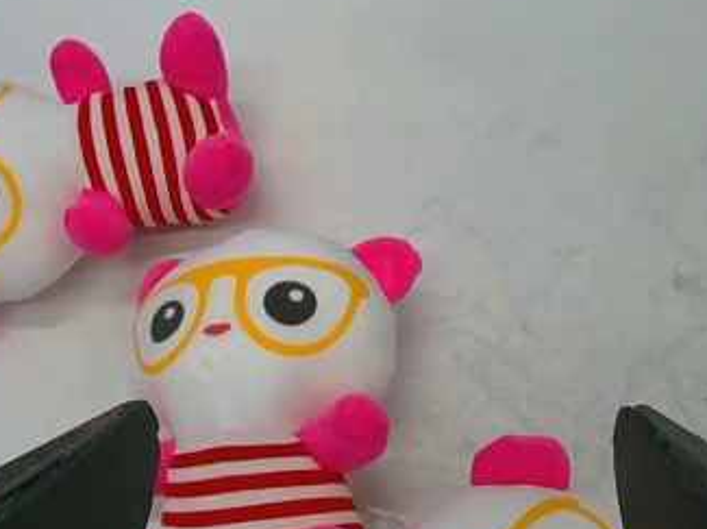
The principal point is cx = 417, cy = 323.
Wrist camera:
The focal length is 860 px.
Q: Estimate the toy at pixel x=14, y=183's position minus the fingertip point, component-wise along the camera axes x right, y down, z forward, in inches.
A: -7.5, -3.3, 10.3
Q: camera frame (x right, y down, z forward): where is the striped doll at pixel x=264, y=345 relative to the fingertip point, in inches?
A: -2.3, -0.3, 8.0
